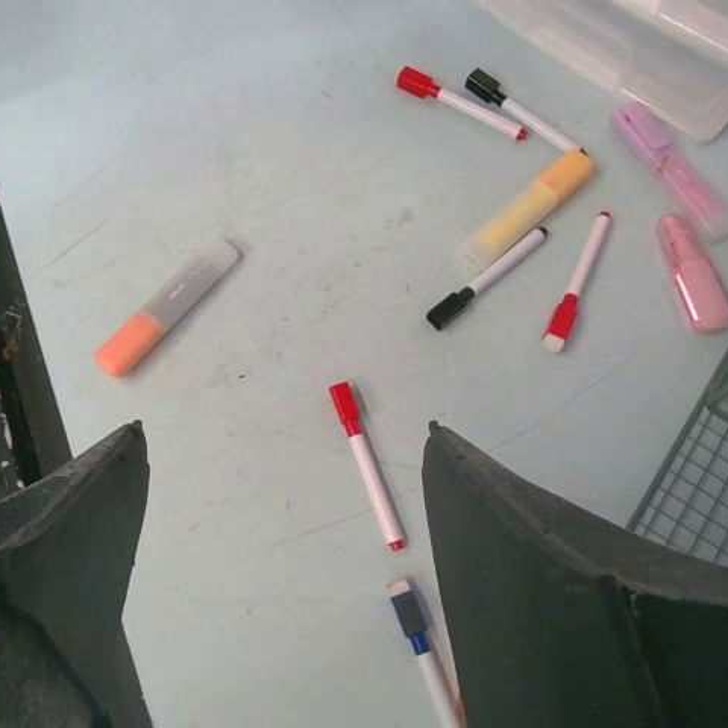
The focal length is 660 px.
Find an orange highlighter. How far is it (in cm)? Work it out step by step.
Position in the image: (140, 334)
Opposite edges: (103, 370), (230, 244)
Apparent size = sqrt((230 - 103)^2 + (370 - 244)^2) = 179 px
Actual size: about 12.0 cm
Depth = focal length * actual size / apparent size = 660 * 12.0 / 179 = 44.2 cm
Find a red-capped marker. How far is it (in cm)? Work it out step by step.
Position in the image: (340, 393)
Opposite edges: (337, 383), (399, 550)
Apparent size = sqrt((399 - 337)^2 + (550 - 383)^2) = 178 px
Actual size: about 10.5 cm
Depth = focal length * actual size / apparent size = 660 * 10.5 / 178 = 38.9 cm
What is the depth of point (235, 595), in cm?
37.8
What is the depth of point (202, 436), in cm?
41.3
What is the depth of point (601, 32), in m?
0.463
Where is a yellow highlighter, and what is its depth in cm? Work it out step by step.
Position in the image: (560, 181)
Opposite edges: (464, 264), (586, 157)
Apparent size = sqrt((586 - 464)^2 + (264 - 157)^2) = 162 px
Actual size: about 11.4 cm
Depth = focal length * actual size / apparent size = 660 * 11.4 / 162 = 46.4 cm
